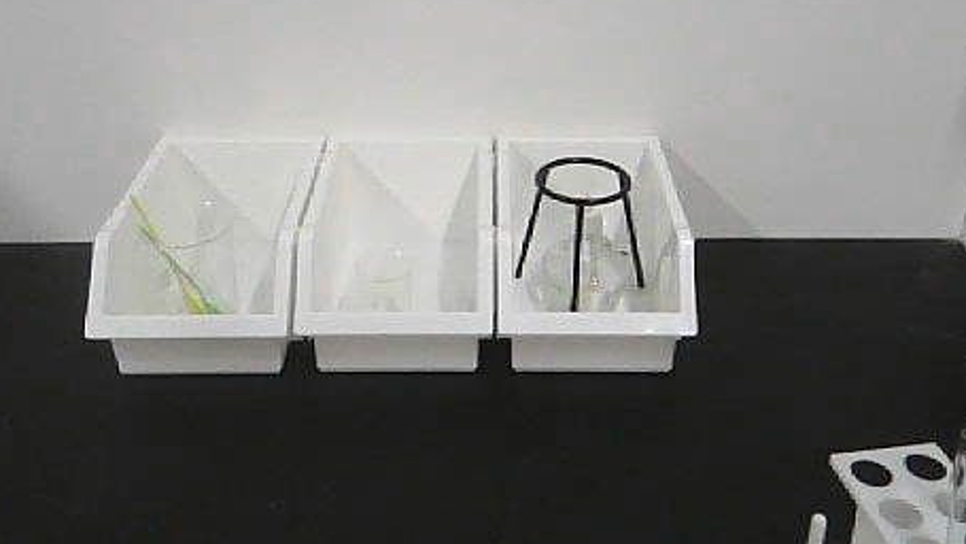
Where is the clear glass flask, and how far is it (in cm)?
(604, 266), 91.3 cm
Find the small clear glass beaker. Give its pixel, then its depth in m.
(385, 268), 0.972 m
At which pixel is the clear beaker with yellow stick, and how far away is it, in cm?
(198, 256), 99.4 cm
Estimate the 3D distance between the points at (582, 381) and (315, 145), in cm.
33.5
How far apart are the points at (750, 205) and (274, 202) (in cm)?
45.9
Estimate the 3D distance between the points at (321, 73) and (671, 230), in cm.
35.2
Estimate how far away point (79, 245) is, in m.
1.036
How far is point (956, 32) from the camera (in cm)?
95.9
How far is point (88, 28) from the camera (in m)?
0.948
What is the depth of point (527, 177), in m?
0.993
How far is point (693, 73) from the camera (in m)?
0.966
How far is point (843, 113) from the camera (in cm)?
98.7
